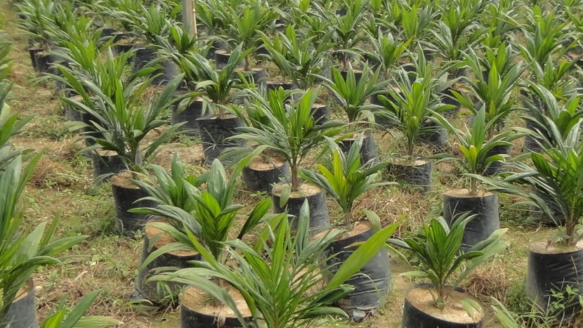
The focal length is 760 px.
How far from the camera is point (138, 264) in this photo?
399 cm

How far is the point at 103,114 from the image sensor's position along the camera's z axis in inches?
176

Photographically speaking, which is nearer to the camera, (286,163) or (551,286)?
(551,286)

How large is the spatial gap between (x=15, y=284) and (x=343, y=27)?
16.4 feet

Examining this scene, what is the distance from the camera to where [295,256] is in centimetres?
262

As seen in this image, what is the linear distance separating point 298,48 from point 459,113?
139cm

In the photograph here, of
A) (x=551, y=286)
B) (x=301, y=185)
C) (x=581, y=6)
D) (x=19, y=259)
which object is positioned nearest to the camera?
(x=19, y=259)

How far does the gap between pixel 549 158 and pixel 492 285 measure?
682mm

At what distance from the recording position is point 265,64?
818cm

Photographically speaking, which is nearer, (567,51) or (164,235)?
(164,235)

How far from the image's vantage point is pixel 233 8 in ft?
29.2

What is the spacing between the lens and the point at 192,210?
3.24 meters

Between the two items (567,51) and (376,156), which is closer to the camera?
(376,156)

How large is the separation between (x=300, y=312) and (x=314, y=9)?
263 inches

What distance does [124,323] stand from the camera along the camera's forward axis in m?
3.54

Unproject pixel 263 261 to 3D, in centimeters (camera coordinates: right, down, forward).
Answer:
(-8, 30, 243)

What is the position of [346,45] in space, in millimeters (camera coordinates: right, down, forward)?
(538, -1140, 7324)

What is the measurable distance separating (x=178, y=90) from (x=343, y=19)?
72.1 inches

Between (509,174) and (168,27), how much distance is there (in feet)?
16.4

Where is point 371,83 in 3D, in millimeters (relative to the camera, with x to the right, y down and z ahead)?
(509, -508, 4813)

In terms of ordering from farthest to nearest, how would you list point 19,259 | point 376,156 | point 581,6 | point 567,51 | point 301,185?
point 581,6 → point 567,51 → point 376,156 → point 301,185 → point 19,259

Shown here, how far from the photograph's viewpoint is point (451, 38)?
271 inches

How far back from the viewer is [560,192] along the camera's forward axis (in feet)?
10.5
